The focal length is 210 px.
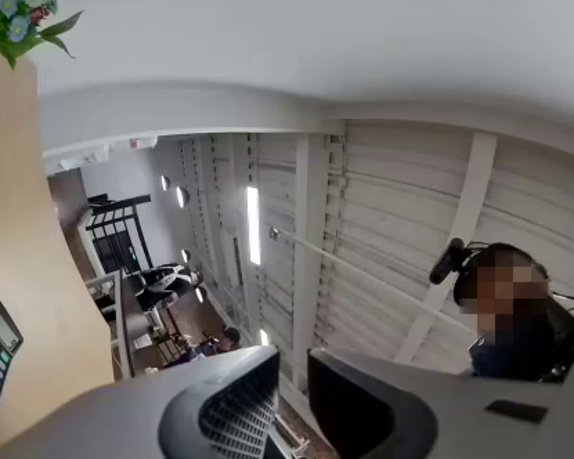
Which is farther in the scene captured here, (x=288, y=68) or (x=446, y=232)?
(x=446, y=232)

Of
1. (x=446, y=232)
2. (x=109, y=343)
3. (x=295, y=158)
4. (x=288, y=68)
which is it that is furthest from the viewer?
(x=295, y=158)

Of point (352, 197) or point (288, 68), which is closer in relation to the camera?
point (288, 68)

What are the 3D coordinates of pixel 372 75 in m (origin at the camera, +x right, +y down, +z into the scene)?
(0.402, -0.743, 0.836)

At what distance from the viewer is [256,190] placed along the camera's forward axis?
2.665 metres

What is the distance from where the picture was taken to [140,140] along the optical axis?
1.562m

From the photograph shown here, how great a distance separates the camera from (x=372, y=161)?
1.942m

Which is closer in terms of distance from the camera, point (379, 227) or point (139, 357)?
point (139, 357)

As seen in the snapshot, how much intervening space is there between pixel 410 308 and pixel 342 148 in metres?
1.909

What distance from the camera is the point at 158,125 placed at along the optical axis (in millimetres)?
1023

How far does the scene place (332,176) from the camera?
7.801ft

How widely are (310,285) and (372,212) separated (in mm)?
1457

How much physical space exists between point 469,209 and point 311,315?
2.808m

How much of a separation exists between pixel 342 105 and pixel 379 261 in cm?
161.8

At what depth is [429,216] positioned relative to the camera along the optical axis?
164.9cm

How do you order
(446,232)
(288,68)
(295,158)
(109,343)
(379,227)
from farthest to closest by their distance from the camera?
(295,158)
(379,227)
(446,232)
(288,68)
(109,343)

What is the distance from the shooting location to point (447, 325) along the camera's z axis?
163.0cm

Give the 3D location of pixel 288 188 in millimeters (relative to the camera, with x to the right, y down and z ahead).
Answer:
(21, -607, 3059)

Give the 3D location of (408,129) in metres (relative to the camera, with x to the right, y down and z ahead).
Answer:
(1.049, -0.889, 1.582)

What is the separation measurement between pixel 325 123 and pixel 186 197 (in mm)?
3879

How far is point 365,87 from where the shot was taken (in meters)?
1.070

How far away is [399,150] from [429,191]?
1.511ft

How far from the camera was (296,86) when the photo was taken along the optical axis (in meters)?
1.158
